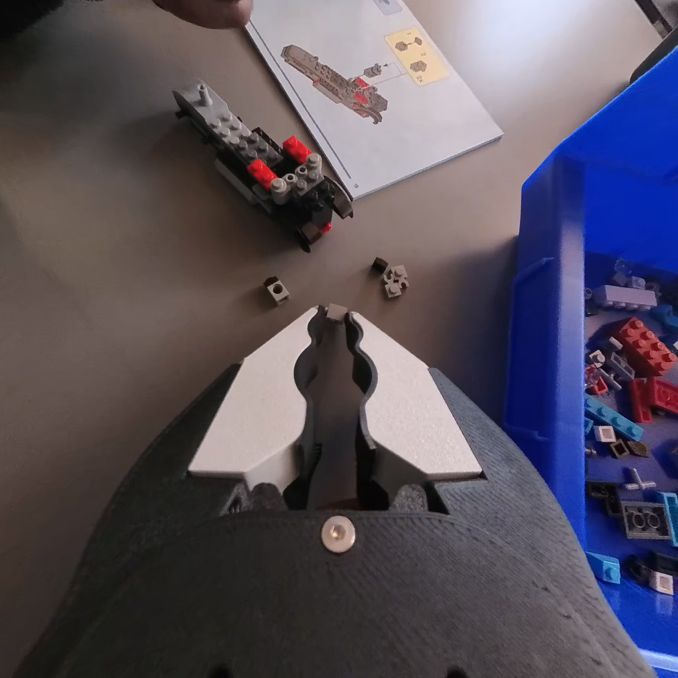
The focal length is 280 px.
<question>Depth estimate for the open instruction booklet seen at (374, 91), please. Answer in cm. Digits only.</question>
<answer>20.0</answer>
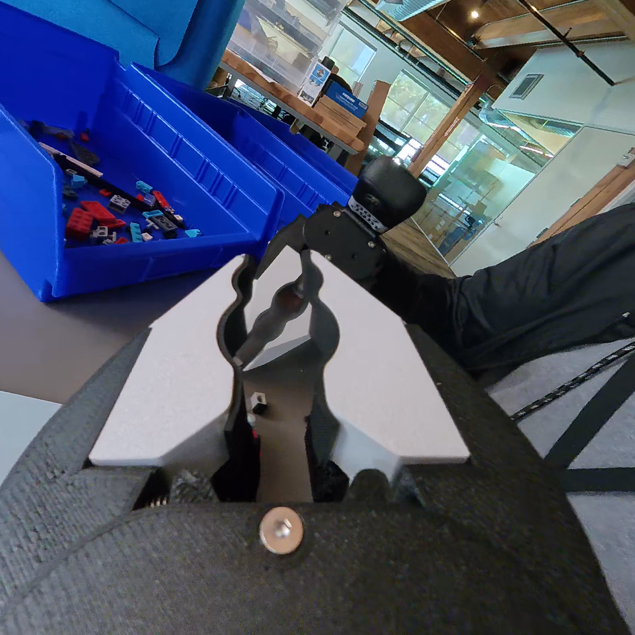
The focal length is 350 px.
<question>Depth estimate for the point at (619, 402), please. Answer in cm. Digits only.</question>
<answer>30.3</answer>
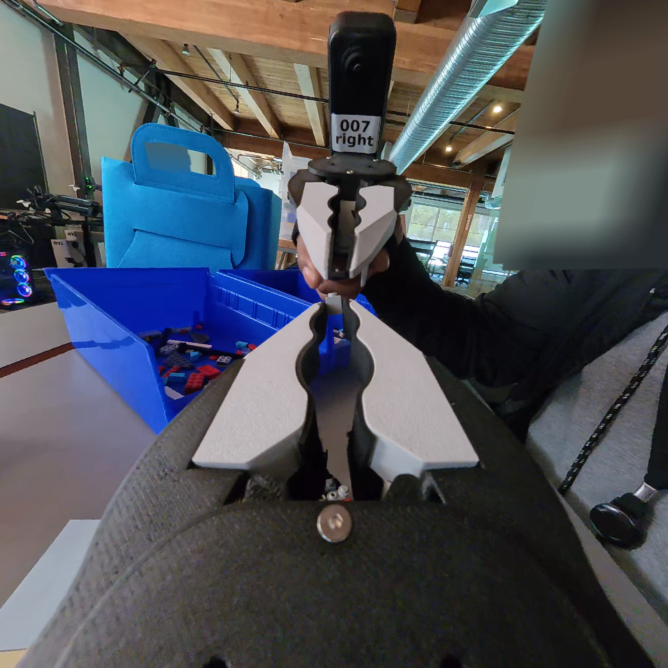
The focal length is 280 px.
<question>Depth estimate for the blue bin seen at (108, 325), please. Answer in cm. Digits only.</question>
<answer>23.8</answer>
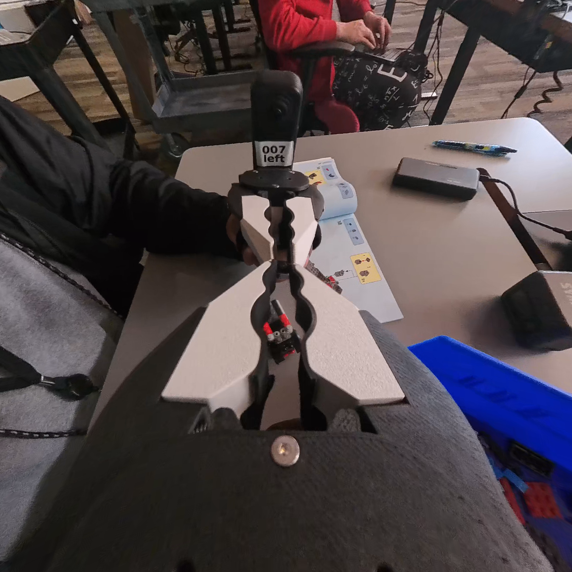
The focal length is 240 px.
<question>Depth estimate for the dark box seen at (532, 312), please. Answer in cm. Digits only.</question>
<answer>26.5</answer>
